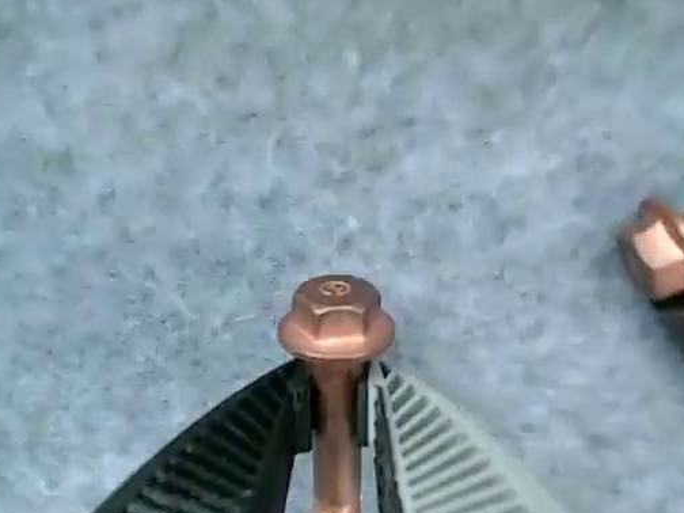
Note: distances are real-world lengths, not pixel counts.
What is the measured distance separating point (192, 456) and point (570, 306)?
3.03 inches

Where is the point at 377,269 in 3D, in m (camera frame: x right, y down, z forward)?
(0.007, 0.003, 0.123)

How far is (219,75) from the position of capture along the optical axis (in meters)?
0.11

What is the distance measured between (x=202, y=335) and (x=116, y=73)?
0.05 metres

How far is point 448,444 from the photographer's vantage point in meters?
0.10

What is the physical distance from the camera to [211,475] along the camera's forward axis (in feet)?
0.30

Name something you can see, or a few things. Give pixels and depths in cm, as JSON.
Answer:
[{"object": "copper bolt", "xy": [335, 405], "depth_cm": 11.7}]

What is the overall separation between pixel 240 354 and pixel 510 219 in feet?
0.20

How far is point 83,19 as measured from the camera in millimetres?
111

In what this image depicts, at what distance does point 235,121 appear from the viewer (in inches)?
4.57

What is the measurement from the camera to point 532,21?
10.9 centimetres

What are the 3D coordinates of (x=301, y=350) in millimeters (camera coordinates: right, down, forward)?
(-7, 17, 110)

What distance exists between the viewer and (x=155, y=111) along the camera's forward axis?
11.6 cm

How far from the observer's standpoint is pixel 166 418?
135 mm

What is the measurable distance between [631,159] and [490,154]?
2.6 centimetres
